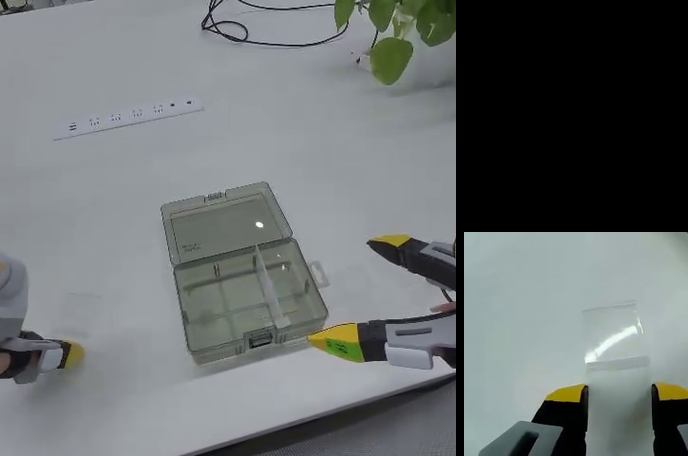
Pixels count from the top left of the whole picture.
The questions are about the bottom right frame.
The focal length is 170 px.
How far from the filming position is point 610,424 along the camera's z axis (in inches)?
4.81

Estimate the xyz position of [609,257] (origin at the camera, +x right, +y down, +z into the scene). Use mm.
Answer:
(34, -93, 157)

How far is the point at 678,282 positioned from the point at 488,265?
0.249 metres

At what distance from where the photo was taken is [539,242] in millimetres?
185

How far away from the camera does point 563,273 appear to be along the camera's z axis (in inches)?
6.45

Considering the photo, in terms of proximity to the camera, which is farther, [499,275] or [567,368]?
[499,275]

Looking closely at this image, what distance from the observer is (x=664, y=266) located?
0.466 feet

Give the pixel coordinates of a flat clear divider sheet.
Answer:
(613, 333)

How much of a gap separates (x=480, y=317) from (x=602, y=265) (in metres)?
0.154

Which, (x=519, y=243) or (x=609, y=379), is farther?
(x=519, y=243)

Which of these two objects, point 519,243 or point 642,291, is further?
point 519,243

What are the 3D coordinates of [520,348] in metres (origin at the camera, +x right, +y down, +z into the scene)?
(-0.054, 0.007, 0.153)

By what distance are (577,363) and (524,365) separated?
0.164ft

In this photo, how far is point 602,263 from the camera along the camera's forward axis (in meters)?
0.157

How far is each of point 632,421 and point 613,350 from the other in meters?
0.063

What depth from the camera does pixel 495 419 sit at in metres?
0.143

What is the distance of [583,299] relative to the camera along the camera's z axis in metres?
0.152

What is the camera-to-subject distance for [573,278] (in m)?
0.159
